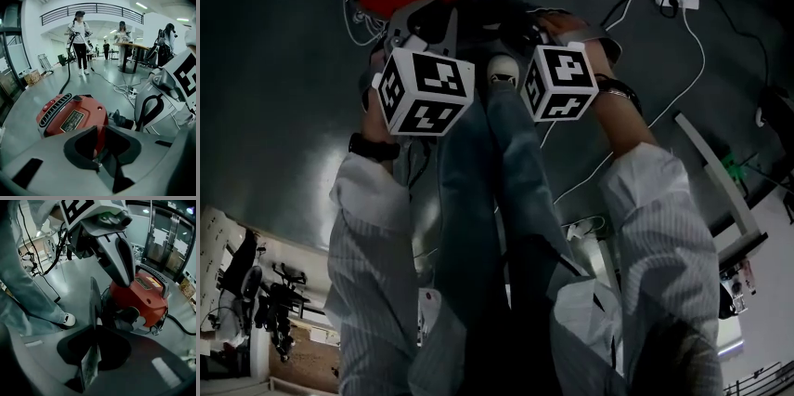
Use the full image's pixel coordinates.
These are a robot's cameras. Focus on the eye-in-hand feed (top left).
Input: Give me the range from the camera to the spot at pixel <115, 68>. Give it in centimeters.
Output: Looks like 184 centimeters.
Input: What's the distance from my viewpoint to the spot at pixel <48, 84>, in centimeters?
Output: It's 136 centimeters away.
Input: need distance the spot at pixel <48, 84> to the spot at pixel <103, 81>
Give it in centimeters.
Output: 153 centimeters
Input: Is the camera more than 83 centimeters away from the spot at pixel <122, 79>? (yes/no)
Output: Yes
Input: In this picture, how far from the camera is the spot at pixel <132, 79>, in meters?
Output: Approximately 1.22 meters.
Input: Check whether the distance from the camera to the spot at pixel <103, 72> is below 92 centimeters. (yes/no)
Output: No
